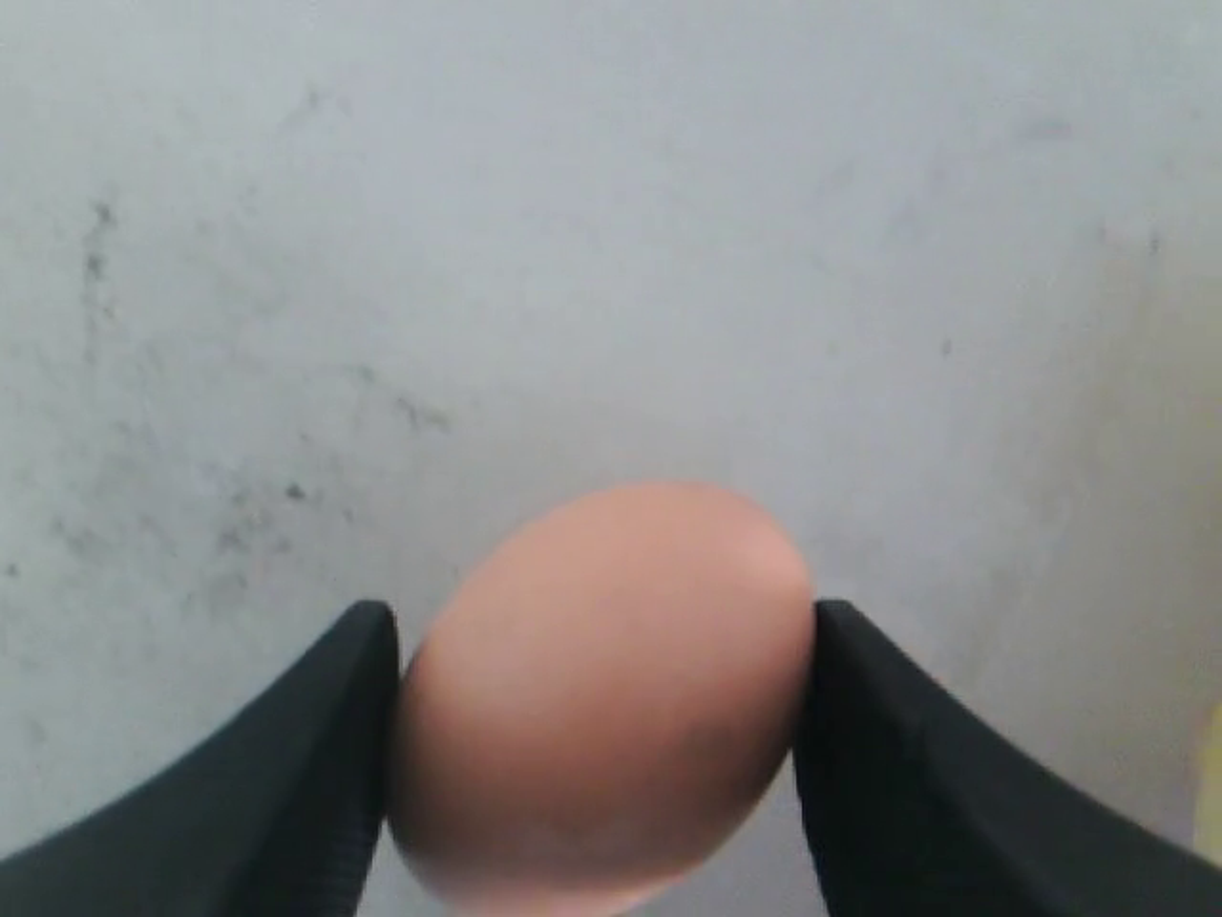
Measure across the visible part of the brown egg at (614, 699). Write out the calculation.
Real size ~ 4.2 cm
Edges: (401, 691), (799, 707)
Size in pixels = sqrt((799 - 401)**2 + (707 - 691)**2) = 398 px
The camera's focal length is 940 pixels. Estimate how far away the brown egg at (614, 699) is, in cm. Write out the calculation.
Depth = focal length * real size / size in pixels = 940 * 4.2 / 398 = 9.9 cm
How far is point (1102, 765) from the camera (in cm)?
15.3
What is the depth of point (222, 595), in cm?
14.4
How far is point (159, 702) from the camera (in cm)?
14.2
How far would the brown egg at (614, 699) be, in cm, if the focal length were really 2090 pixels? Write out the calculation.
Depth = focal length * real size / size in pixels = 2090 * 4.2 / 398 = 22.1 cm
